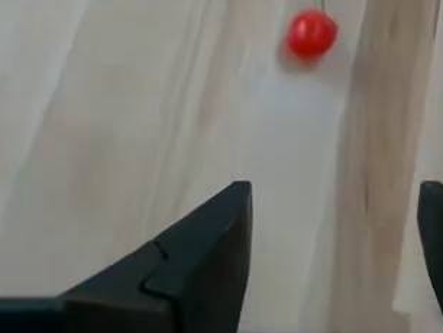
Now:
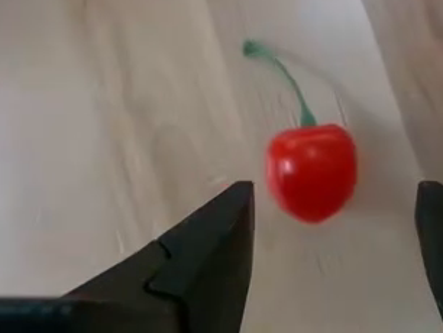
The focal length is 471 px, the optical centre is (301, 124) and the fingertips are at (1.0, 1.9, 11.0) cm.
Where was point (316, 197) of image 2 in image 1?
[306, 45]
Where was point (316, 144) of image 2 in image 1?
[321, 22]
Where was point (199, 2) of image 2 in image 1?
out of view
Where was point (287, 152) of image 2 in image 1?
[305, 19]
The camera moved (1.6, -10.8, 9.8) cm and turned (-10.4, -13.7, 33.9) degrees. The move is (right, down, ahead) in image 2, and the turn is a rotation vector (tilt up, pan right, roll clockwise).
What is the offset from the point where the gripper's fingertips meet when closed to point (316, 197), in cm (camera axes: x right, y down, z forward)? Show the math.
In image 1: (306, 45)
Lens distortion: small
Without the rotation = (306, 45) rotated by (10.4, 13.7, -33.9) degrees = (343, -67)
Shift in y = -67 − 197 = -264 px
Pixels from centre = -67 − 124 = -191 px
Depth = (focal length × move down − pixels from centre × move ahead) / shift = (471 × (-10.8) − (-191) × 9.8) / (-264) = (-5086.8 − (-1871.8)) / (-264) = -3215 / (-264) = 12.2 cm
Right of the camera = (x − centre x) × depth / focal length = (316 − 301) × 12.2 / 471 = 0.4 cm
Down from the camera = (y − centre y) × depth / focal length = (197 − 124) × 12.2 / 471 = 1.9 cm
From the fingertips = (right, down, depth) − fingertips = (0.4, 1.9, 12.2) − (1.0, 1.9, 11.0) = (-0.6, 0.0, 1.2) cm
Between the fingers? maybe
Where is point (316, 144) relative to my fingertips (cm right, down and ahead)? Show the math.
In image 1: (321, 22)
Lens distortion: small
Without the rotation = (321, 22) rotated by (10.4, 13.7, -33.9) degrees = (342, -98)
Shift in y = -98 − 144 = -242 px
Pixels from centre = -98 − 124 = -222 px
Depth = (focal length × move down − pixels from centre × move ahead) / shift = (471 × (-10.8) − (-222) × 9.8) / (-242) = (-5086.8 − (-2175.6)) / (-242) = -2911.2 / (-242) = 12.0 cm
Right of the camera = (x − centre x) × depth / focal length = (316 − 301) × 12.0 / 471 = 0.4 cm
Down from the camera = (y − centre y) × depth / focal length = (144 − 124) × 12.0 / 471 = 0.5 cm
From the fingertips = (right, down, depth) − fingertips = (0.4, 0.5, 12.0) − (1.0, 1.9, 11.0) = (-0.6, -1.4, 1.0) cm
Between the fingers? maybe
